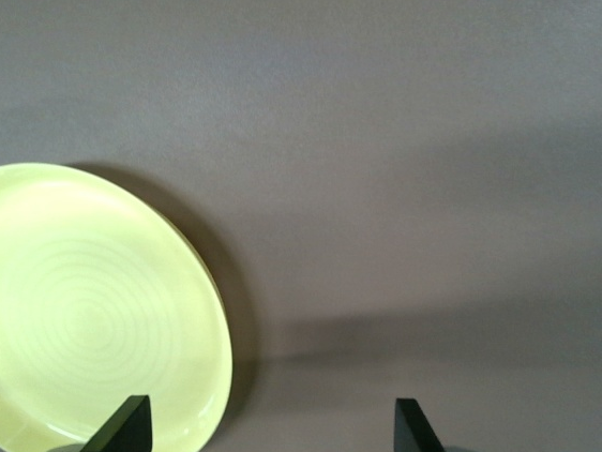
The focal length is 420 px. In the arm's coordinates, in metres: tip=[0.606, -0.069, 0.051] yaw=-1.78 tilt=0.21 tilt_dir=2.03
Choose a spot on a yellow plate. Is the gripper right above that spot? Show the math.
Yellow plate: pixel (81, 321)
Where the gripper would land: (299, 348)
Error right in the image ≈ -0.122 m
Error up in the image ≈ 0.009 m
Image right, in the arm's axes = (cos(yaw), sin(yaw)) = (cos(-1.78), sin(-1.78)) = (-0.208, -0.978)
Image up, in the arm's axes = (-sin(yaw), cos(yaw)) = (0.978, -0.208)
Move = error right * image right + error up * image up = -0.122 * (-0.208, -0.978) + 0.009 * (0.978, -0.208) = (0.034, 0.117) m
Target = tip + move = (0.606, -0.069) + (0.034, 0.117) = (0.640, 0.048) m
Distance to move = sqrt(0.034^2 + 0.117^2) = 0.122 m
Lined up (within 0.02 m)? 0.122 >= 0.02, so no
